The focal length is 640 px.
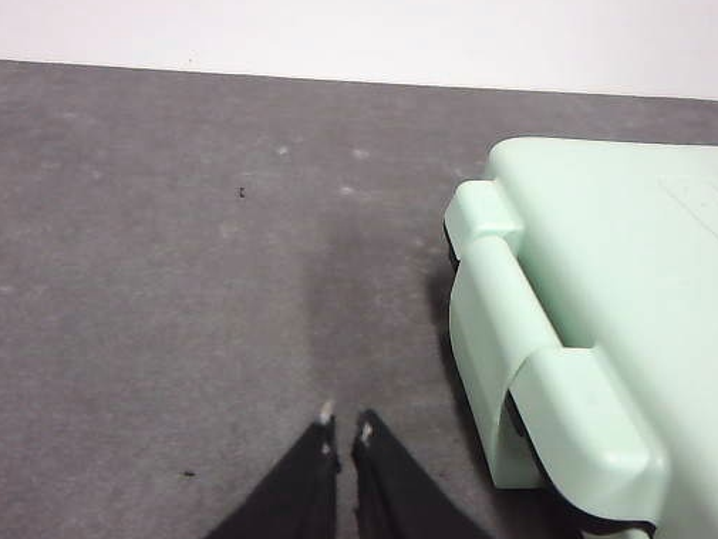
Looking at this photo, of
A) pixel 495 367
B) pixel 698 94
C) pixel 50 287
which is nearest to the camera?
pixel 495 367

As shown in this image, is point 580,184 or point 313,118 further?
point 313,118

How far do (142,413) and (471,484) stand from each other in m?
0.14

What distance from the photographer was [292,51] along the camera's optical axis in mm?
678

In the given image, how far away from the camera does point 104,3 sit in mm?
632

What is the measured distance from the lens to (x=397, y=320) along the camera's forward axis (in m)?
0.35

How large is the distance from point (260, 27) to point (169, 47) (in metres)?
0.10

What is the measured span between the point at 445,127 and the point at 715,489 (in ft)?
1.58

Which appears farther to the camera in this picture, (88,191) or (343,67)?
(343,67)

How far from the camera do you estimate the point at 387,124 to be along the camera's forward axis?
1.961 ft

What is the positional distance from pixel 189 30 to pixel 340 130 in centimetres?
20.9

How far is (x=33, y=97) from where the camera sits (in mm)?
577

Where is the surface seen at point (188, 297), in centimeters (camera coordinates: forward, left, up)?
(34.4, 9.1, -1.5)

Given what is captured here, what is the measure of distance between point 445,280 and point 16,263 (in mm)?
243

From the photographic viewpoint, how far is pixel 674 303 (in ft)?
0.73

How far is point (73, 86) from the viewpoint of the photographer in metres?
0.61

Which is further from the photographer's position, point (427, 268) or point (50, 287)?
point (427, 268)

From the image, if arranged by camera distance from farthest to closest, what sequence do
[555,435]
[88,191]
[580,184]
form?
1. [88,191]
2. [580,184]
3. [555,435]

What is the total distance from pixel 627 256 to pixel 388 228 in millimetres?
204

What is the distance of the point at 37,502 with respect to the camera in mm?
233

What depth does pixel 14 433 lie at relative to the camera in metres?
0.26

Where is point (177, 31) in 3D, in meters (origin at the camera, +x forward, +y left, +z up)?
(0.655, 0.184, 0.240)

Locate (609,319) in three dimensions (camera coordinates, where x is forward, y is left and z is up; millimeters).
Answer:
(217, -83, -17)
